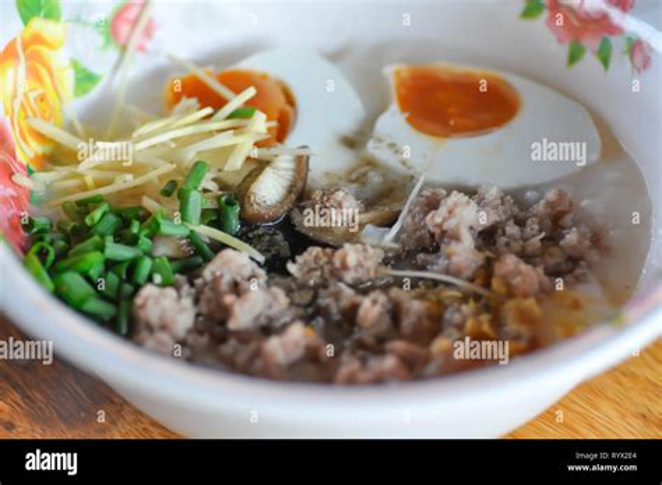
breadth of the sliced mushroom at (x=273, y=189) = 12 millimetres
larger by longest dimension, the boiled egg half at (x=479, y=127) vs the orange egg yolk at (x=239, y=83) = the boiled egg half
